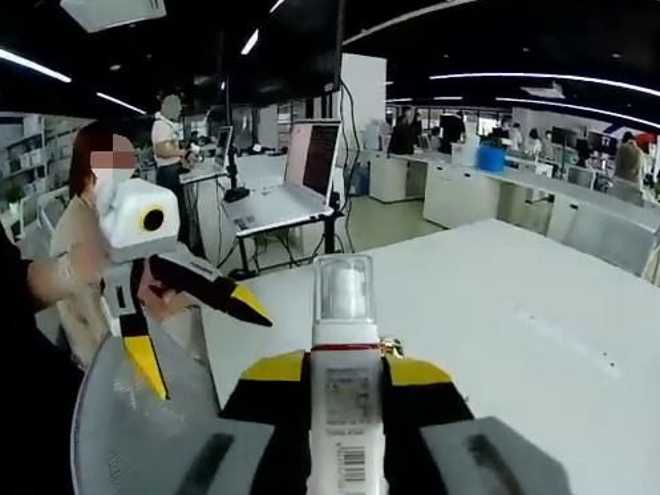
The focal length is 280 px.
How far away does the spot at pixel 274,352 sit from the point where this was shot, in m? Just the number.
0.449
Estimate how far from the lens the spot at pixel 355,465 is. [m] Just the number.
0.084
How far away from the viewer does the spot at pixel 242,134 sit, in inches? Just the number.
188.1
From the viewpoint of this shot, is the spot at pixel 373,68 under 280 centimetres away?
No
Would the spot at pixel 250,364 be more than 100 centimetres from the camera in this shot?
No
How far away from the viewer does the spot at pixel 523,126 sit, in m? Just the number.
4.348
